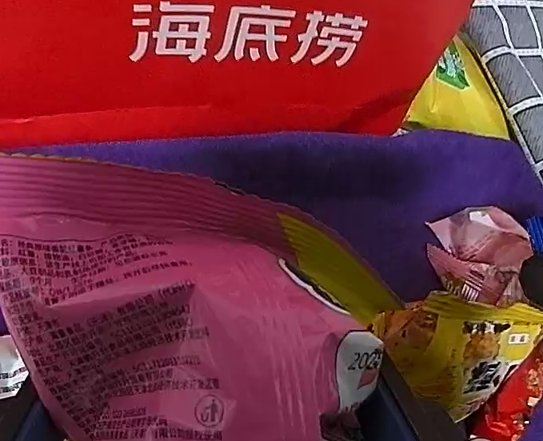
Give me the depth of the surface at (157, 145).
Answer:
207 millimetres.
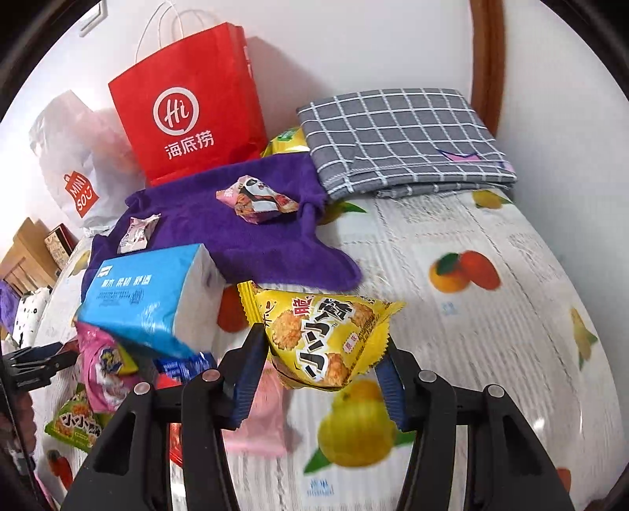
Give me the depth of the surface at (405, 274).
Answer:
214 millimetres.
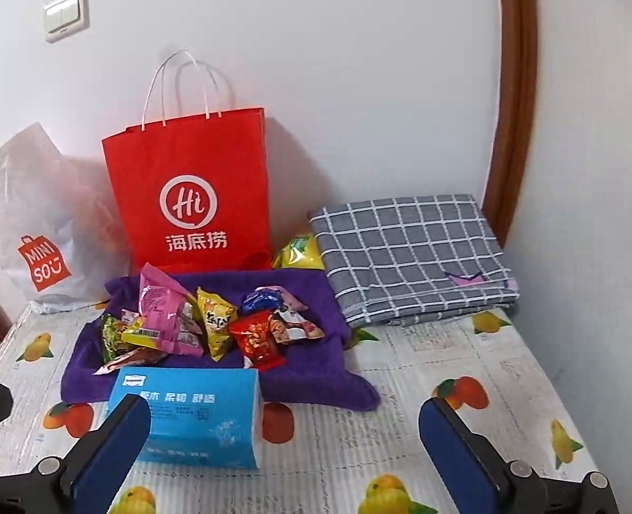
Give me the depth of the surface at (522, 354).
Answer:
399 millimetres.
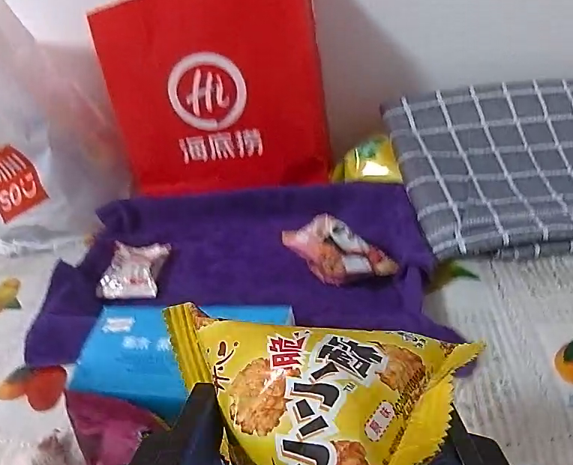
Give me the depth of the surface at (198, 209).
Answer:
530 millimetres.
